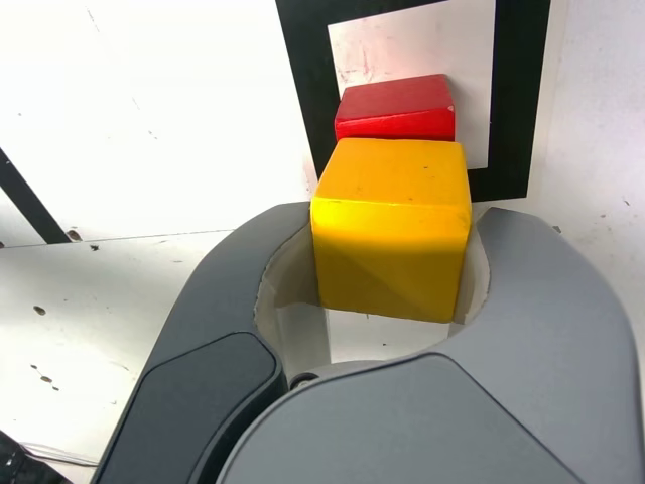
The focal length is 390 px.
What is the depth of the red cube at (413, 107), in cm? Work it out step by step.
Real size ≈ 4.0 cm
Edge pixels: (339, 107), (454, 107)
Apparent size = 454 - 339 = 115 px
Distance = focal length * real size / apparent size = 390 * 4.0 / 115 = 13.6 cm
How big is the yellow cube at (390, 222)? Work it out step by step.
Real size ≈ 5.5 cm
Edge pixels: (387, 314), (393, 140)
Apparent size = sqrt((393 - 387)^2 + (314 - 140)^2) = 174 px
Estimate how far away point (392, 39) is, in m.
0.151
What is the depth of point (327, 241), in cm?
10.4
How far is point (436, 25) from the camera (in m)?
0.146
